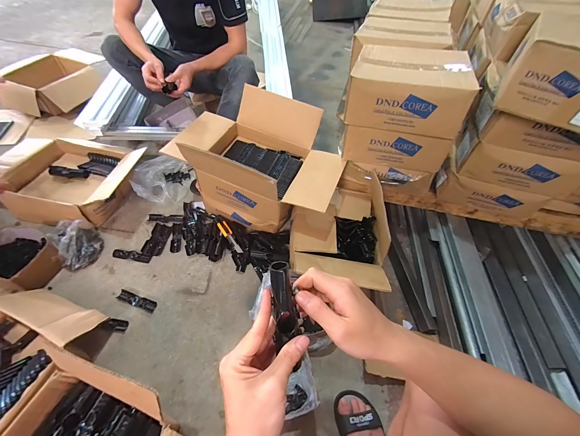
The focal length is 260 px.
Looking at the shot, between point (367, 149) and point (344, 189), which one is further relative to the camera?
point (344, 189)

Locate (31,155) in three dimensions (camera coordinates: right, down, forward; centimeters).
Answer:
(-97.9, -23.8, 98.9)

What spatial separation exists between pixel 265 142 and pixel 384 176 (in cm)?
44.8

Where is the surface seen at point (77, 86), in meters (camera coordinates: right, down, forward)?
(-1.132, -0.699, 1.389)

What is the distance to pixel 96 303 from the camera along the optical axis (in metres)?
0.804

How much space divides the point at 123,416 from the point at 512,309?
1096 millimetres

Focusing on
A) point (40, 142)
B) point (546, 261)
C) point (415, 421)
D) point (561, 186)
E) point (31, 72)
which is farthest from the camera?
point (31, 72)

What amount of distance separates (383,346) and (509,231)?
1005 mm

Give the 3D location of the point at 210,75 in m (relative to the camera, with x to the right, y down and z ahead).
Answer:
(-0.345, -0.619, 1.136)

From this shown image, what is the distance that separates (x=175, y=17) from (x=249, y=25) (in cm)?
148.4

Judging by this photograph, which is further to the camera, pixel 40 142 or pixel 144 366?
pixel 40 142

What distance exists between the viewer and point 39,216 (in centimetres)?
93.5

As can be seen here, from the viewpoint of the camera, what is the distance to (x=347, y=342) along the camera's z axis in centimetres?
28.9

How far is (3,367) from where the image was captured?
64.7 cm

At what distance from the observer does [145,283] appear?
0.856 m

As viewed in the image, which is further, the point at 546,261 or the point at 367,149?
the point at 546,261

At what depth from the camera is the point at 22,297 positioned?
718 mm

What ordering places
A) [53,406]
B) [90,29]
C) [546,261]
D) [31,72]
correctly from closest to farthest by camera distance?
[53,406], [546,261], [31,72], [90,29]

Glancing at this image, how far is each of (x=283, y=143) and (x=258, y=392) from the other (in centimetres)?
84.1

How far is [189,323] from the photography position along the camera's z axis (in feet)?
2.607

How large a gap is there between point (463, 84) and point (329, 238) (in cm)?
53.5

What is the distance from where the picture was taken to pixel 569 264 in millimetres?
914

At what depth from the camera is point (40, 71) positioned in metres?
1.463
